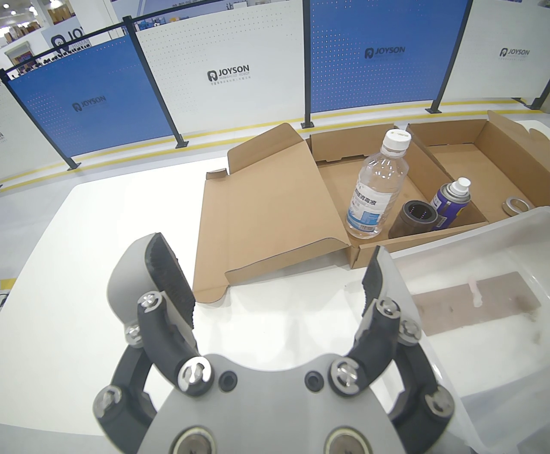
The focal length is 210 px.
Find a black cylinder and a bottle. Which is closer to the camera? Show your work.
Black cylinder: pixel (418, 217), depth ≈ 32.7 cm
Bottle: pixel (375, 189), depth ≈ 28.9 cm
Depths: 28.9 < 32.7
Closer to the camera: bottle
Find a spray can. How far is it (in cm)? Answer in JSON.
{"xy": [450, 199], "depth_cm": 28.9}
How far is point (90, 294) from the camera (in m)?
0.376
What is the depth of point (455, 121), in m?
0.463
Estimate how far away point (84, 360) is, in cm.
30.5
